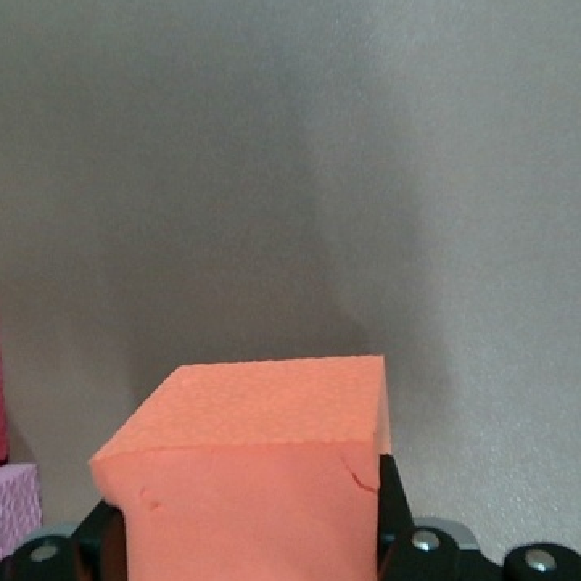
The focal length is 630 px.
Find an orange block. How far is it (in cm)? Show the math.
Location: (240, 475)
Edge pixels: (121, 508), (377, 497)
Span in pixels = √((377 - 121)² + (508 - 497)²) = 256 px
Actual span ≈ 5.2 cm
Distance = focal length · actual span / span in pixels = 630 · 5.2 / 256 = 12.8 cm
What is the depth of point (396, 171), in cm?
19.2
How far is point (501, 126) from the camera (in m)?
0.189
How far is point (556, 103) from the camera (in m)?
0.188
